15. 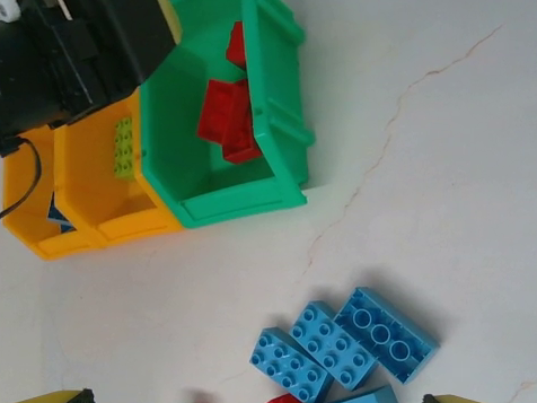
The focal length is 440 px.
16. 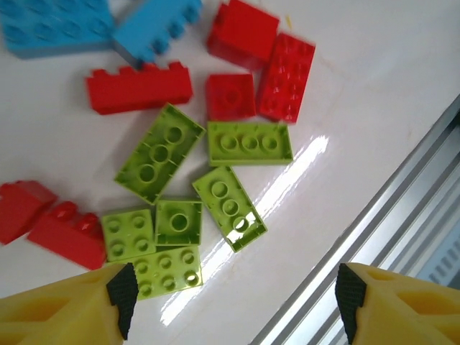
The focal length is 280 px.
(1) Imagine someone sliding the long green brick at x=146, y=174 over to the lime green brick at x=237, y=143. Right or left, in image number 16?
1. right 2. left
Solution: 1.
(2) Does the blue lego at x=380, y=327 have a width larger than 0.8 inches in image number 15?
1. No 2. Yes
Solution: 2.
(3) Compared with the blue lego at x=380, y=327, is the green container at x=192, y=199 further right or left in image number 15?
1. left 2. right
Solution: 1.
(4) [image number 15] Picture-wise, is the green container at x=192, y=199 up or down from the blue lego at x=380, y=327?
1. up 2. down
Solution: 1.
